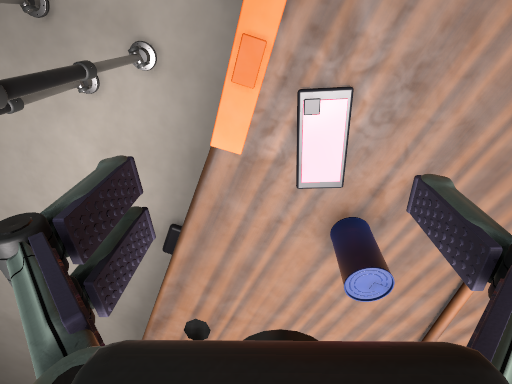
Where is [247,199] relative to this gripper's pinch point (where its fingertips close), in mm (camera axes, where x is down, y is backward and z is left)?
(11, -358, 23)

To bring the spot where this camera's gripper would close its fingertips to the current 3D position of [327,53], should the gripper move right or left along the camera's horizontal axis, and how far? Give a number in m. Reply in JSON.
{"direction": "right", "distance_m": 0.083}

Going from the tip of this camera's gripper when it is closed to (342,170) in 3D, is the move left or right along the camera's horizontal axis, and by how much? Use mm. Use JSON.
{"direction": "right", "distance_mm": 124}

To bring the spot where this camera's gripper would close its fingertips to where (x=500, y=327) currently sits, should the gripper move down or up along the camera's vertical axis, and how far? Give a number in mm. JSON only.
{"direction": "down", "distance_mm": 27}

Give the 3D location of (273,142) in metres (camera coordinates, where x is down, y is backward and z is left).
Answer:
(-0.075, -0.436, -0.026)

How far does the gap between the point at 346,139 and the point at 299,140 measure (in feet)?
0.221

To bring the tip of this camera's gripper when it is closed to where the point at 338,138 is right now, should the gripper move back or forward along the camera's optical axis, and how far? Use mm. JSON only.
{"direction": "forward", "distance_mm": 284}

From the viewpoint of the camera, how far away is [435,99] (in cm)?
39.3

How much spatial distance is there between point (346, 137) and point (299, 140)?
6.7cm

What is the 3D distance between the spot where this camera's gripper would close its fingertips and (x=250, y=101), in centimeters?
29.7

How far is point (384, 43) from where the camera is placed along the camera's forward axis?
1.188 feet

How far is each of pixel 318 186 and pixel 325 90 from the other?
0.482ft

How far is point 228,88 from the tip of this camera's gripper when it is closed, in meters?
0.301

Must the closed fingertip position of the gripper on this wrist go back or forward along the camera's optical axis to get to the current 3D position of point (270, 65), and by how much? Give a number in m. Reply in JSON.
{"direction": "forward", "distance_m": 0.249}

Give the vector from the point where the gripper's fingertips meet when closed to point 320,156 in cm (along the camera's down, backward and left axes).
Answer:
(-5.5, -29.9, -8.8)

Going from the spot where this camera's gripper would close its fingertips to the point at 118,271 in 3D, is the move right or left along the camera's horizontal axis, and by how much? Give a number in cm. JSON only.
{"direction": "left", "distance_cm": 6.2}

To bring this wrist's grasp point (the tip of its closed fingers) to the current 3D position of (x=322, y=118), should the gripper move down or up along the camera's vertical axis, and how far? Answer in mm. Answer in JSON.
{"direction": "up", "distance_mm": 104}

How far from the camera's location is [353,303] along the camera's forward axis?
0.608 metres

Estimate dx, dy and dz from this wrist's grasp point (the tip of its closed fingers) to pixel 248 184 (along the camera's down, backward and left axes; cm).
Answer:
(-1.4, -34.3, 2.1)

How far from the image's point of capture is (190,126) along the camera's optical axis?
46.37 inches
